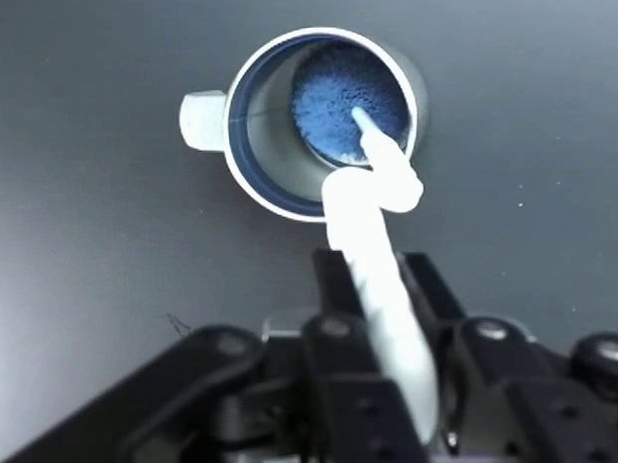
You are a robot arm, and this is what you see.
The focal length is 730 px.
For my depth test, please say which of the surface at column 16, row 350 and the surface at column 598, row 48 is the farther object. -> Between the surface at column 16, row 350 and the surface at column 598, row 48, the one lying at greater depth is the surface at column 16, row 350.
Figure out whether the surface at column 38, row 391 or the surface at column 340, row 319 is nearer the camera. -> Comparing the surface at column 340, row 319 and the surface at column 38, row 391, the smaller distance from the camera belongs to the surface at column 340, row 319.
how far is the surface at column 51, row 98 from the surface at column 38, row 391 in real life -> The straight-line distance between the surface at column 38, row 391 and the surface at column 51, row 98 is 25.9 centimeters.
